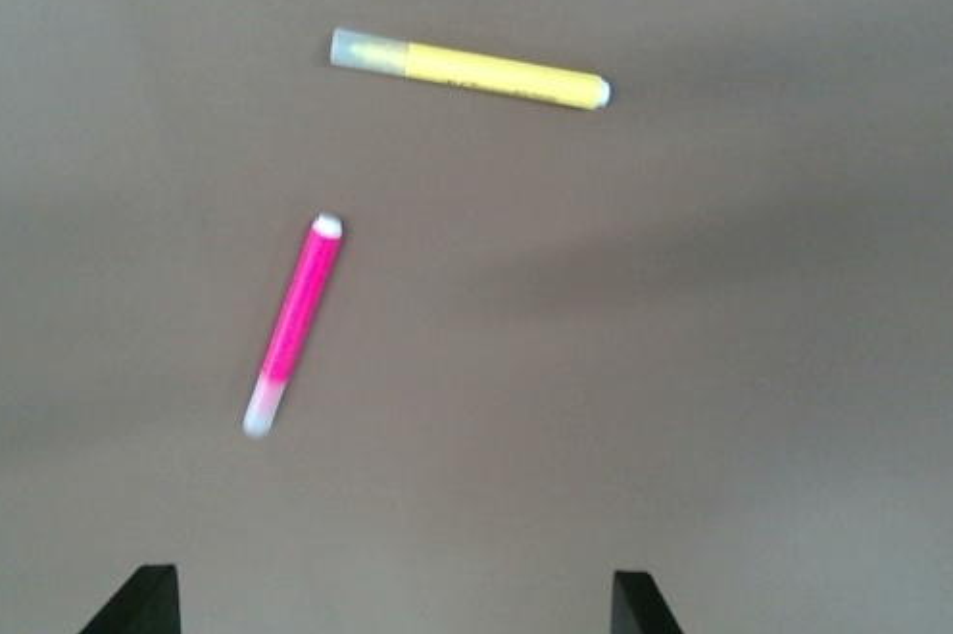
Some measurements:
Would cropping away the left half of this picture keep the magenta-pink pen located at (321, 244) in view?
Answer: No.
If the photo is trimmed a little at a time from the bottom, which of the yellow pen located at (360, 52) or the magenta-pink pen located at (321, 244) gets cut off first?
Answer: The magenta-pink pen.
